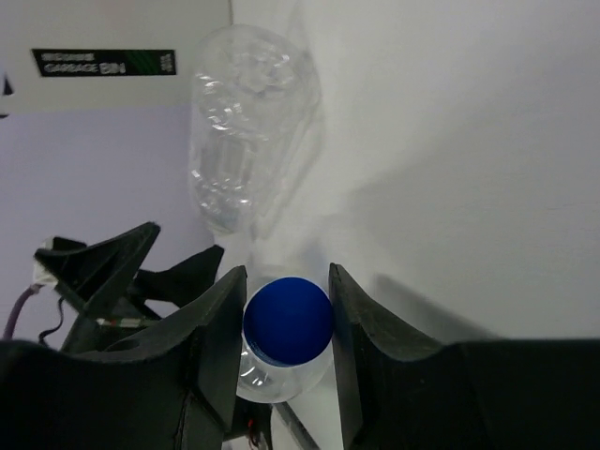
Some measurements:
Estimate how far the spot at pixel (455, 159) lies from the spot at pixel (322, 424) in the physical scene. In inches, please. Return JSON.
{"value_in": 7.8}

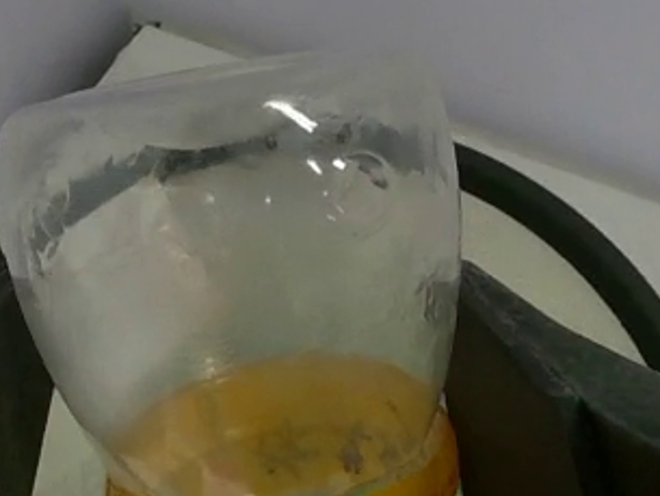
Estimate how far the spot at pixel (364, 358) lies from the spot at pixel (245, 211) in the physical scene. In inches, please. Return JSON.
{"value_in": 1.4}

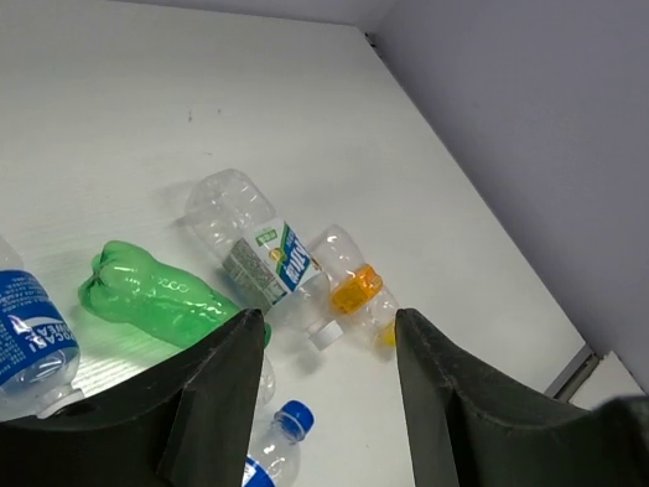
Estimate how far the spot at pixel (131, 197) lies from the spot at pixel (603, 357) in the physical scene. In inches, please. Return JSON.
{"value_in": 29.0}

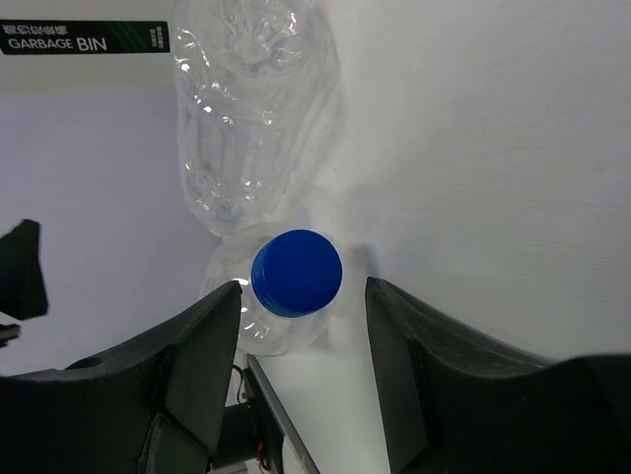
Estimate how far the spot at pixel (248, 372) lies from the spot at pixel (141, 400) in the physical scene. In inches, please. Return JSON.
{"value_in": 18.3}

